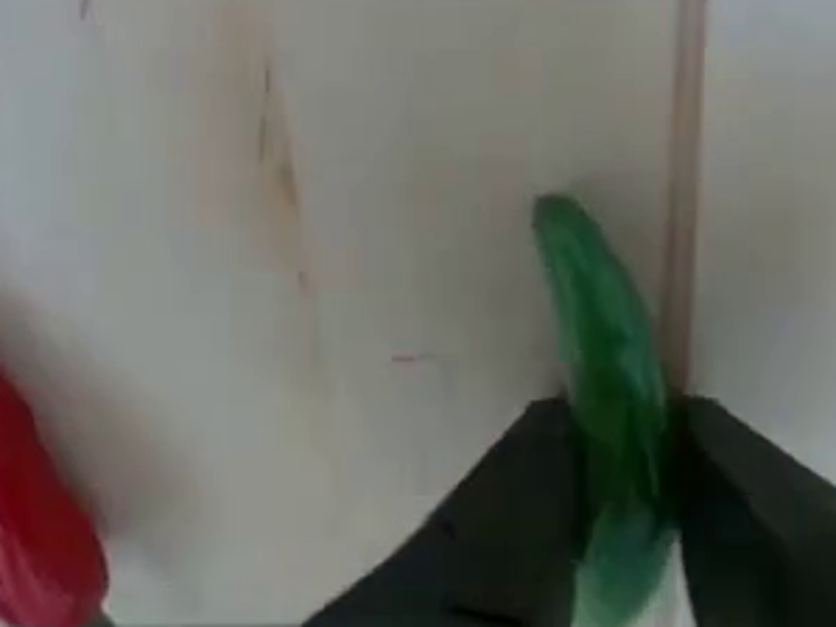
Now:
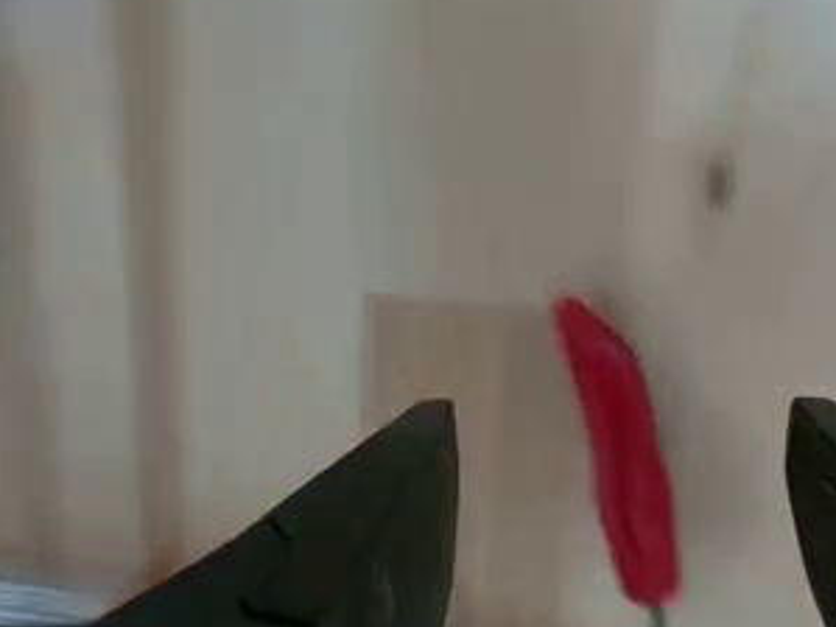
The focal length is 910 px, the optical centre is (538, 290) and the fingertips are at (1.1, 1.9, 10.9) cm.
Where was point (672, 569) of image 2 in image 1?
[89, 557]
